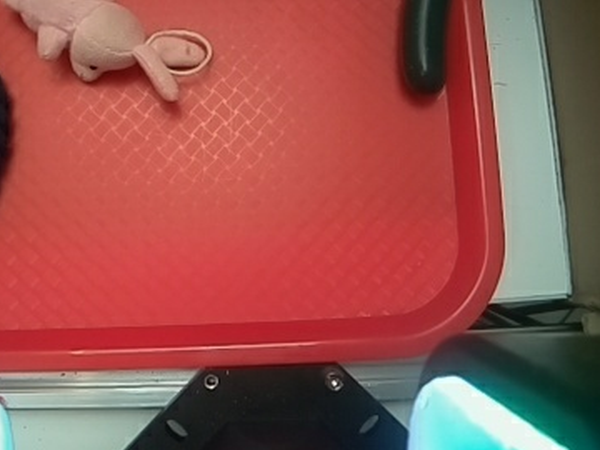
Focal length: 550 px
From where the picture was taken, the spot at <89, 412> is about 285 mm away.
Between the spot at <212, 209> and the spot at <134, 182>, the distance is 44 mm.
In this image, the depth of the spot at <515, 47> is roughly 323 mm.
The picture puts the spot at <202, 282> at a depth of 289 mm.
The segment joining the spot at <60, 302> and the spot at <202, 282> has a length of 76 mm.
